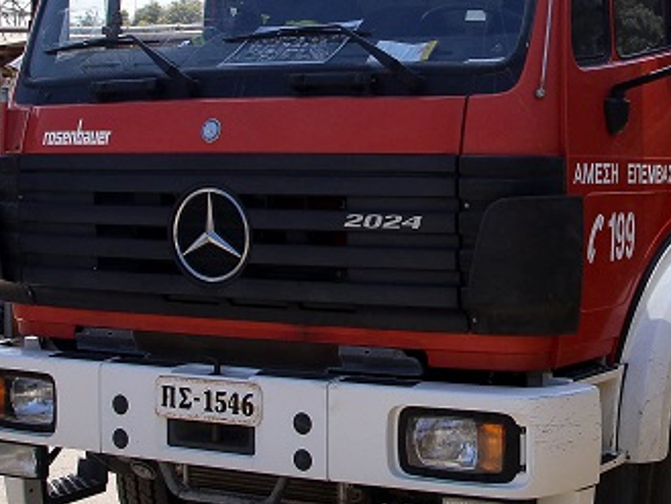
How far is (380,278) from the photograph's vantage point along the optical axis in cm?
398

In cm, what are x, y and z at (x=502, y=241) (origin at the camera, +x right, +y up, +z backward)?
(48, 3, -381)

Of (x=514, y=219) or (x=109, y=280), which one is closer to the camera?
(x=514, y=219)

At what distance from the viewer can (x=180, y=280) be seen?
14.2 ft

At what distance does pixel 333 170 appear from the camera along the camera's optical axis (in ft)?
13.2

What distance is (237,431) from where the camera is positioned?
13.8 feet

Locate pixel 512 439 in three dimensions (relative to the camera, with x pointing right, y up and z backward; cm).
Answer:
(50, -53, -379)

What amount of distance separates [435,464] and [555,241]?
28.8 inches

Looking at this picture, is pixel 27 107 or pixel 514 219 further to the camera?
pixel 27 107

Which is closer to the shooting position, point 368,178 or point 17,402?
point 368,178

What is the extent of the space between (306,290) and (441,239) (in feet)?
1.52

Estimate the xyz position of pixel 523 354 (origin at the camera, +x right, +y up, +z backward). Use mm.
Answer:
(547, -297, -3880)

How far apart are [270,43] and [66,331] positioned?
4.13 feet

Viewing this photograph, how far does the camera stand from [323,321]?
13.5ft

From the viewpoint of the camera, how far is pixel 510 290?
3807mm

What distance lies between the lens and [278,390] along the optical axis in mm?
4075

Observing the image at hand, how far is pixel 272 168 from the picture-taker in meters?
4.13

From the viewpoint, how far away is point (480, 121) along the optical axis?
389 centimetres

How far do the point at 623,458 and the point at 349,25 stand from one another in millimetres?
1626

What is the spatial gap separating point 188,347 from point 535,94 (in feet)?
4.68

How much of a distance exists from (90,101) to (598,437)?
205 cm
